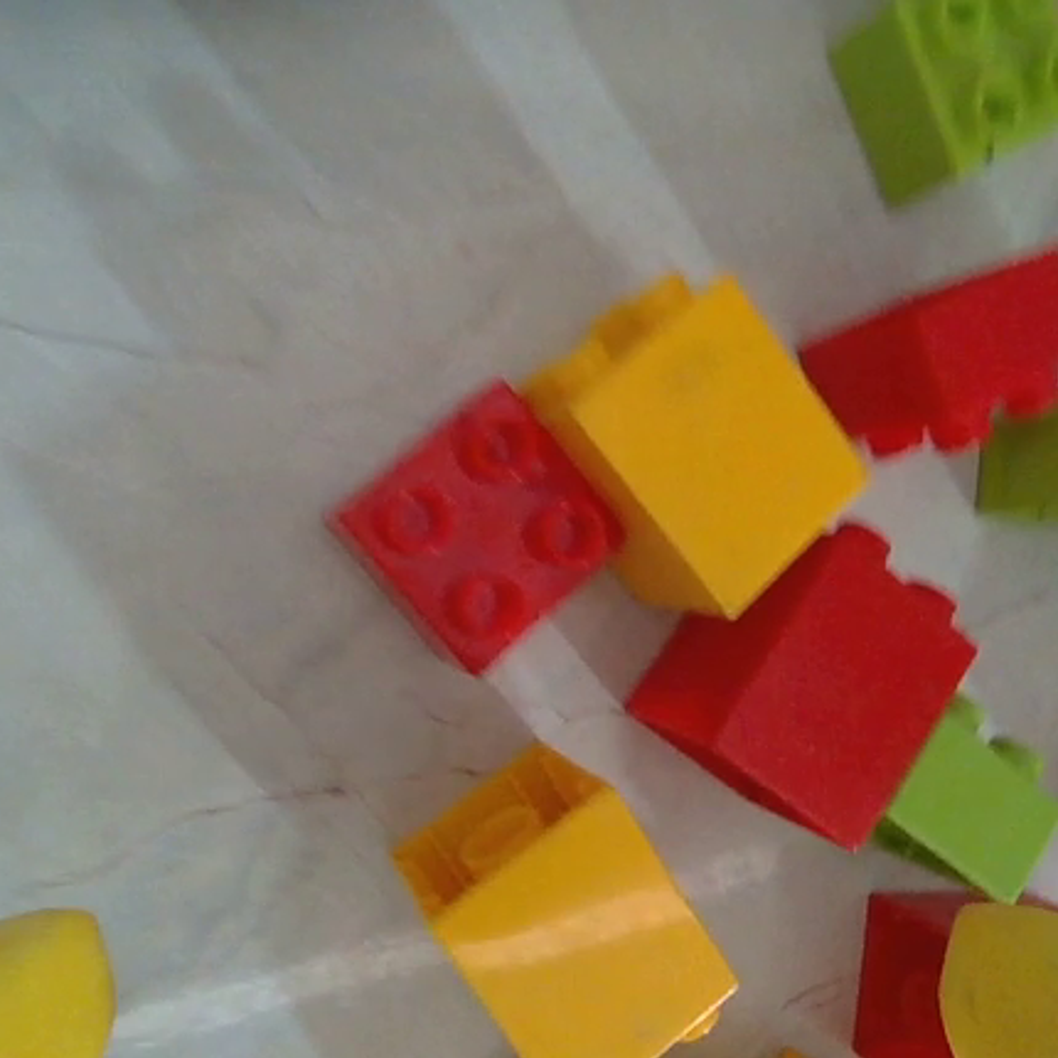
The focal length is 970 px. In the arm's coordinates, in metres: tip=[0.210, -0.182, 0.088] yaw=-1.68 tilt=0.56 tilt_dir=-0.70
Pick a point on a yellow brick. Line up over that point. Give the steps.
Yellow brick: at (569, 923)
Where the gripper would land: (385, 813)
Offset right in the picture ≈ 0.019 m
Offset up in the picture ≈ -0.011 m
Picture right, in the arm's axes = (cos(yaw), sin(yaw)) = (cos(-1.68), sin(-1.68)) = (-0.109, -0.994)
Picture up, in the arm's axes = (-sin(yaw), cos(yaw)) = (0.994, -0.109)
Move = offset right × picture right + offset up × picture up = 0.019 × (-0.109, -0.994) + (-0.011) × (0.994, -0.109) = (-0.013, -0.018) m
Target = tip + move = (0.210, -0.182) + (-0.013, -0.018) = (0.197, -0.200) m
Distance to move = √((-0.013)² + (-0.018)²) = 0.022 m
Lined up before the move (within 0.02 m)? 0.022 ≥ 0.02, so no
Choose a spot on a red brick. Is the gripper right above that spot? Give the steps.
Red brick: at (483, 525)
Where the gripper would land: (385, 813)
Offset right in the picture ≈ 0.009 m
Offset up in the picture ≈ 0.044 m
Picture right, in the arm's axes = (cos(yaw), sin(yaw)) = (cos(-1.68), sin(-1.68)) = (-0.109, -0.994)
Picture up, in the arm's axes = (-sin(yaw), cos(yaw)) = (0.994, -0.109)
Move = offset right × picture right + offset up × picture up = 0.009 × (-0.109, -0.994) + 0.044 × (0.994, -0.109) = (0.043, -0.014) m
Target = tip + move = (0.210, -0.182) + (0.043, -0.014) = (0.253, -0.196) m
Distance to move = √(0.043² + (-0.014)²) = 0.045 m
Lined up (within 0.02 m)? 0.045 ≥ 0.02, so no
